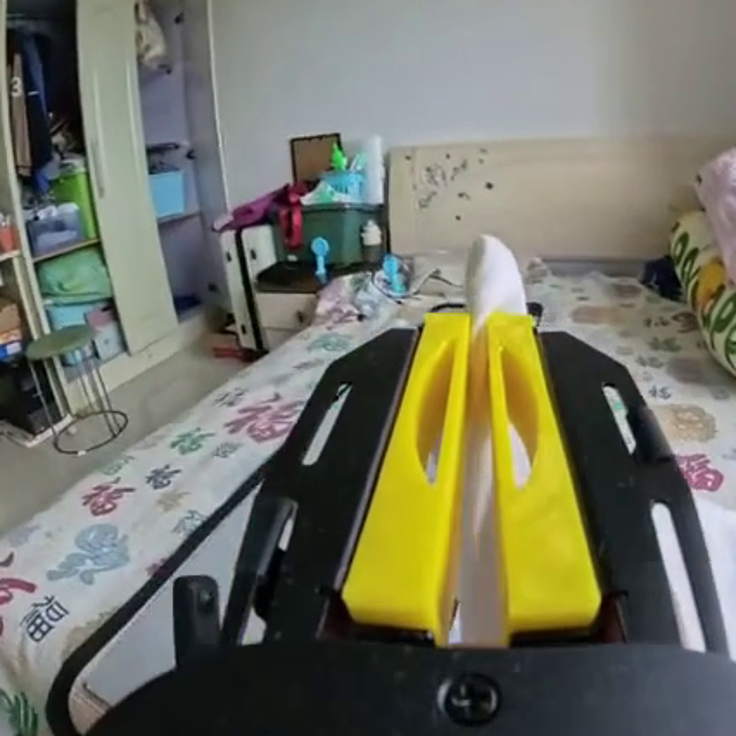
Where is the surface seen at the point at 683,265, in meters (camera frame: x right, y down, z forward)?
(1.712, -0.555, 2.270)

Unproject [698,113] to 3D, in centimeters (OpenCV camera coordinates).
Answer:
(217.3, -172.5, 250.5)

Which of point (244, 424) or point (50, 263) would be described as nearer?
point (244, 424)

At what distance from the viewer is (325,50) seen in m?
3.64

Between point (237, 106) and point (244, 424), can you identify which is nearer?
point (244, 424)

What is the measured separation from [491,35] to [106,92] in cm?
326.0

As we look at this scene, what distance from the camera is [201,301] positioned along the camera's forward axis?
17.462 feet

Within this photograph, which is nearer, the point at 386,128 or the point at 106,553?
the point at 106,553

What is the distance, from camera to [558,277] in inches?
121.61

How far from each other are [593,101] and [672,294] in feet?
4.95

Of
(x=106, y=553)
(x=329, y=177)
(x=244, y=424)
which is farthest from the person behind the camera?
(x=329, y=177)

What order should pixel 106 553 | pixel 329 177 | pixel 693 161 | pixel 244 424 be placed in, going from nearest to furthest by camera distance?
pixel 106 553, pixel 244 424, pixel 693 161, pixel 329 177

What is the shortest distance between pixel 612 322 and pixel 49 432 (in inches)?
162.67

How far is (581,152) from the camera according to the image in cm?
302.2

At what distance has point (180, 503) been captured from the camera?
4.827 feet

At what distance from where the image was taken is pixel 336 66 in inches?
144.04

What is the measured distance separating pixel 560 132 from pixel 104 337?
164.08 inches

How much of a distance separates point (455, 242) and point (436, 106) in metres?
1.08

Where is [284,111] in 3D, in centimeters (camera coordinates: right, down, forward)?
(-82.6, -225.6, 404.2)

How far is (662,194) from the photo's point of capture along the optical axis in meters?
2.83

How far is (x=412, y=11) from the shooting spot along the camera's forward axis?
3176 mm

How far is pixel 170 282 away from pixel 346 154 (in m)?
2.39

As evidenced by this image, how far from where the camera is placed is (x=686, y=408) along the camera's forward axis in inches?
57.53
